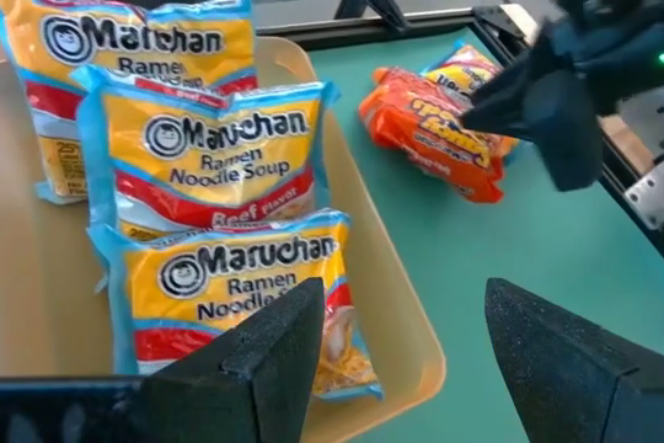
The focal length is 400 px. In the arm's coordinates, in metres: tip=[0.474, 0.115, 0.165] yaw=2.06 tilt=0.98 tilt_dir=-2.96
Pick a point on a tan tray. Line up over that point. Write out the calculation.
Tan tray: at (44, 315)
Where the gripper would land: (277, 390)
Offset right in the image ≈ -0.126 m
Offset up in the image ≈ 0.027 m
Image right, in the arm's axes = (cos(yaw), sin(yaw)) = (cos(2.06), sin(2.06)) = (-0.470, 0.883)
Image up, in the arm's axes = (-sin(yaw), cos(yaw)) = (-0.883, -0.470)
Move = offset right × image right + offset up × image up = -0.126 × (-0.470, 0.883) + 0.027 × (-0.883, -0.470) = (0.035, -0.124) m
New position = tip + move = (0.474, 0.115) + (0.035, -0.124) = (0.509, -0.009) m
Distance to move = √(0.035² + (-0.124)²) = 0.129 m
Lined up to begin with (within 0.02 m)? 0.129 ≥ 0.02, so no
